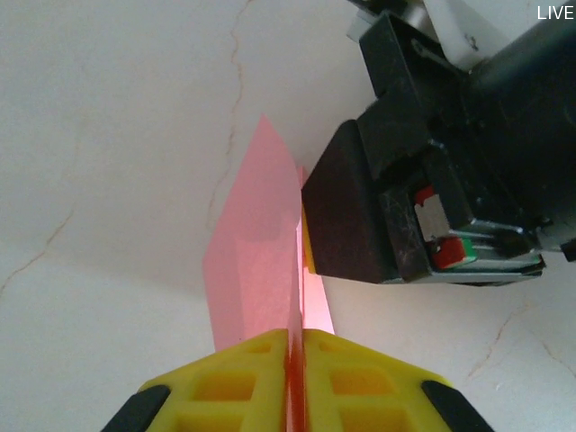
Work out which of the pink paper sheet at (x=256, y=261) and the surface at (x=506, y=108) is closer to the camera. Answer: surface at (x=506, y=108)
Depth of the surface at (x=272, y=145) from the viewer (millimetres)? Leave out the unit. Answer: 212
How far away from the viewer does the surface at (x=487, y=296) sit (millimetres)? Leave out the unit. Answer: 170
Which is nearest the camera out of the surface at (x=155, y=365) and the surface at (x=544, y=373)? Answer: surface at (x=544, y=373)
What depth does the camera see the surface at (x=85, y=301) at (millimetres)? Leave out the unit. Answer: 222
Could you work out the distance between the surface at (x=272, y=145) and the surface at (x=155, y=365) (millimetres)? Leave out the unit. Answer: 145
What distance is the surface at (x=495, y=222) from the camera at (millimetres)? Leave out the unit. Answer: 77
